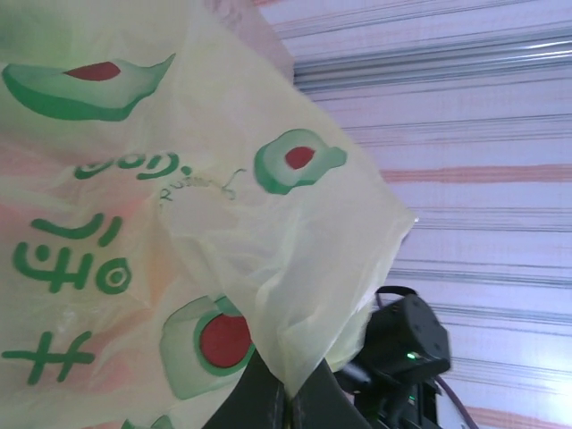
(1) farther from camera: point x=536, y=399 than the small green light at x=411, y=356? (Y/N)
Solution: Y.
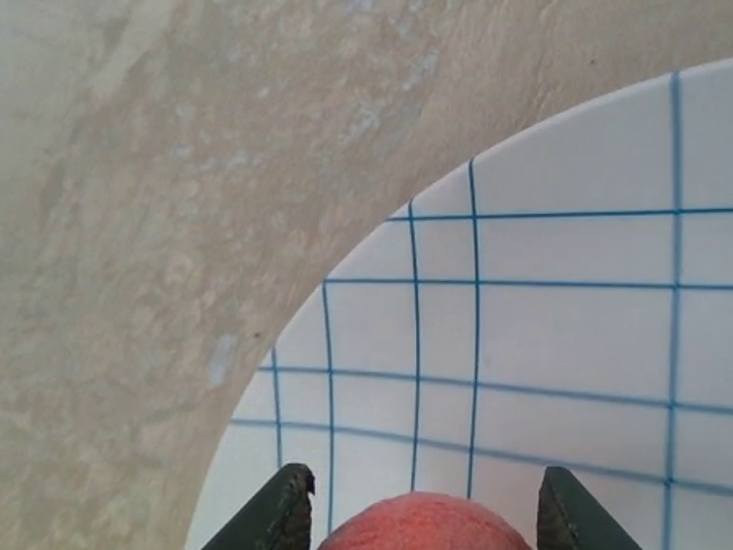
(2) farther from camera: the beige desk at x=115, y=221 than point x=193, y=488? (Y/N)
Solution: Y.
